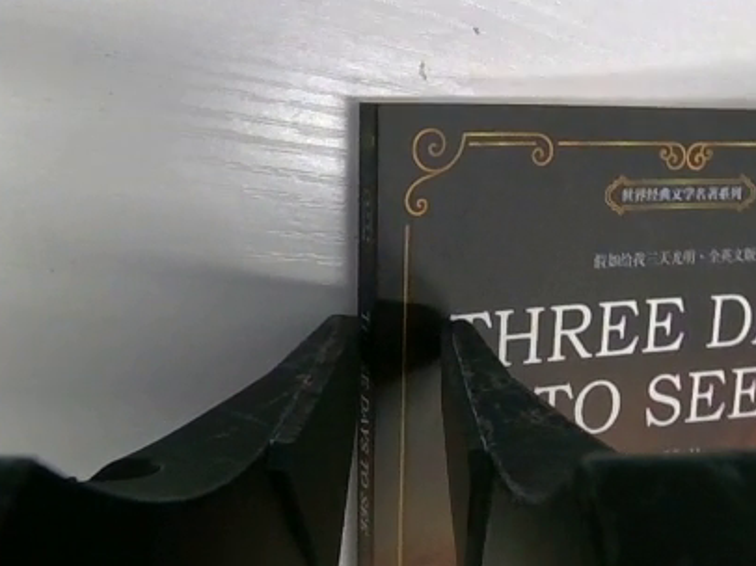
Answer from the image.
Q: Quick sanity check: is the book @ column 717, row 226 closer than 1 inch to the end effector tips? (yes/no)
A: No
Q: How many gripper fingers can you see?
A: Two gripper fingers are visible.
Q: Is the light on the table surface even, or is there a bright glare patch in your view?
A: There is a bright glare patch on the white surface toward the upper left.
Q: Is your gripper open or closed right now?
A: Partly open
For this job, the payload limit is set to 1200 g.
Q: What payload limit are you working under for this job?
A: The payload limit for this job is 1200 g.
